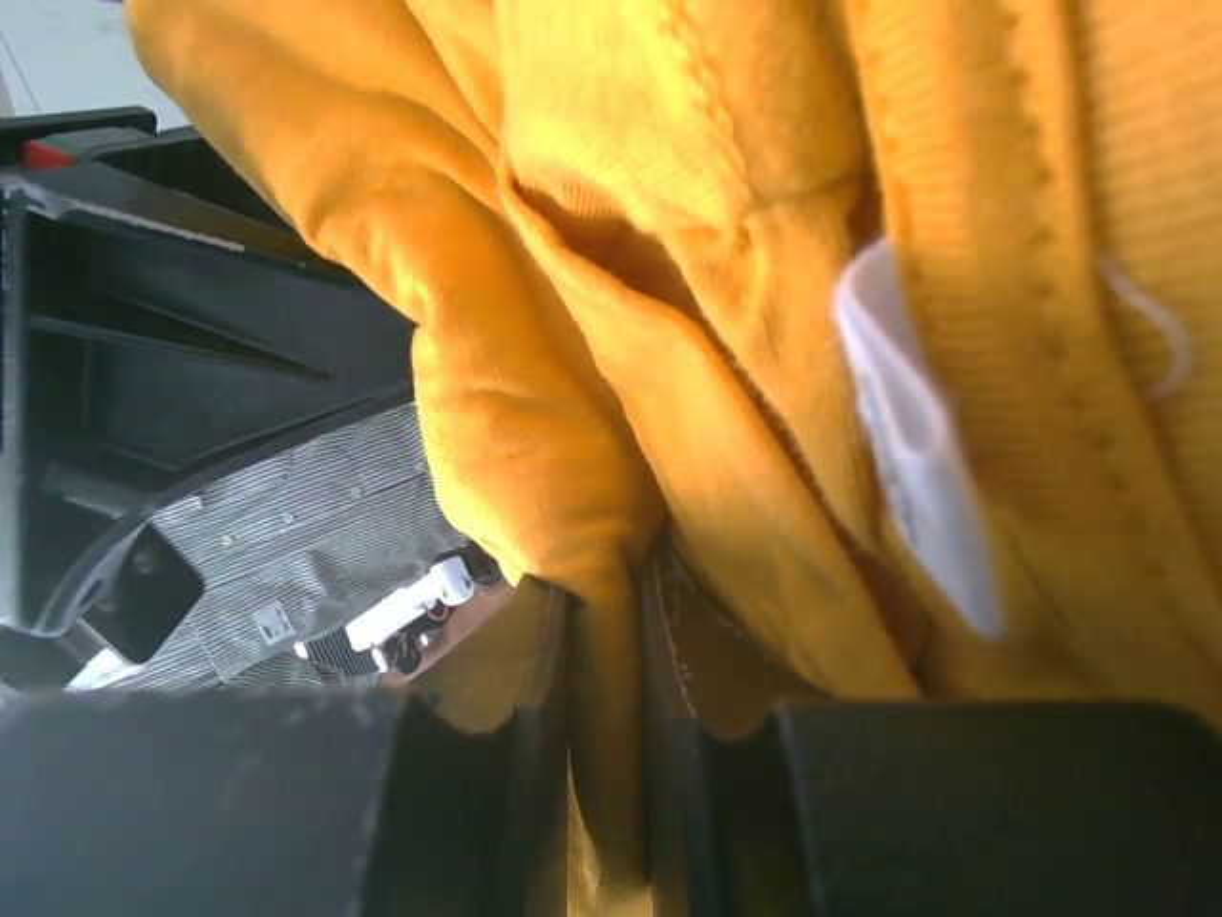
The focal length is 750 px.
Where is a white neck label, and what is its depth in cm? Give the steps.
Location: (902, 405)
Opposite edges: (857, 256), (970, 625)
Apparent span = sqrt((970 - 857)**2 + (625 - 256)**2) = 386 px
Physical span ~ 4.6 cm
Depth = focal length * physical span / apparent span = 750 * 4.6 / 386 = 8.9 cm
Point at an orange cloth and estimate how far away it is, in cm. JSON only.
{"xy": [613, 199], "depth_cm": 10.0}
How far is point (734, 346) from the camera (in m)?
0.10
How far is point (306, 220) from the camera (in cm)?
13.3
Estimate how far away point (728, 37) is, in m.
0.08
